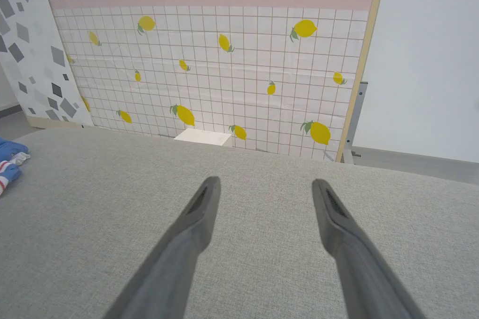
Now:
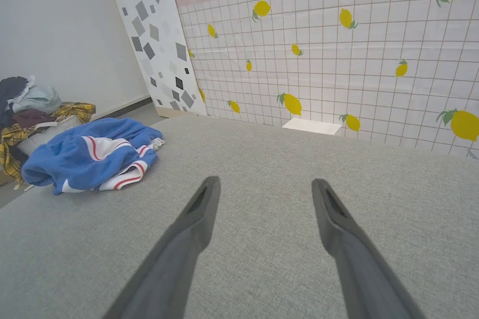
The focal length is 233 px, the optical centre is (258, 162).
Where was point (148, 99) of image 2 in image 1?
[17, 108]
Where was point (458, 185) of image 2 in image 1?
[282, 175]
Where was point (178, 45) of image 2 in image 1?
[53, 49]
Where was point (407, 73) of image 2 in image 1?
[276, 92]
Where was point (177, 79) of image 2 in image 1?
[53, 85]
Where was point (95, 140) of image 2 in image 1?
out of view
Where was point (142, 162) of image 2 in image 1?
[2, 177]
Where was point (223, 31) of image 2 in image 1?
[107, 40]
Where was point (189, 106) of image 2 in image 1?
[70, 116]
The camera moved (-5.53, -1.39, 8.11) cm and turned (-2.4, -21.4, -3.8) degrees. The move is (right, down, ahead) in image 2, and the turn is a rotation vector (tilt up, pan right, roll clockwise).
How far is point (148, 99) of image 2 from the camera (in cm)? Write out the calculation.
Match in image 1: (17, 108)
Lens distortion: too large to triangulate
Depth ≈ 198.9 cm
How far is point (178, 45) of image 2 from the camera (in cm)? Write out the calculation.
Match in image 1: (53, 49)
Lens distortion: too large to triangulate
Depth ≈ 118.0 cm
